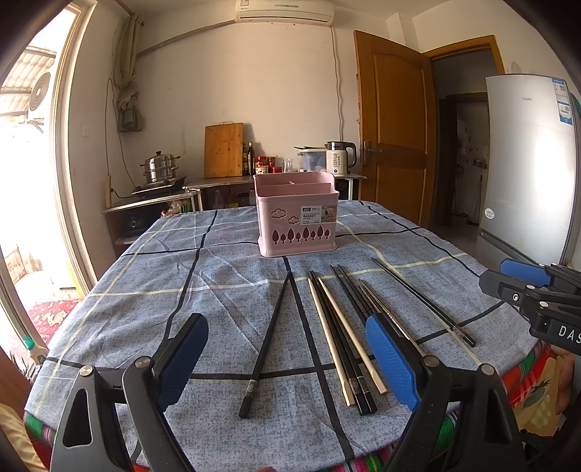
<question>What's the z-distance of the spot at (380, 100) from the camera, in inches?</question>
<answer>49.6 inches.</answer>
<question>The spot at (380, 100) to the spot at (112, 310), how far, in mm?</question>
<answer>1844 millimeters.</answer>
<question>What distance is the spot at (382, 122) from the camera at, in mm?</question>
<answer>1337 millimeters.</answer>
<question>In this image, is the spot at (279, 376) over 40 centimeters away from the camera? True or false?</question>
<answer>False.</answer>
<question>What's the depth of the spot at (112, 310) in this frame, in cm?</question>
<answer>24.8 centimeters.</answer>
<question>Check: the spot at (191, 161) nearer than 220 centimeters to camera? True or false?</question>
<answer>True.</answer>
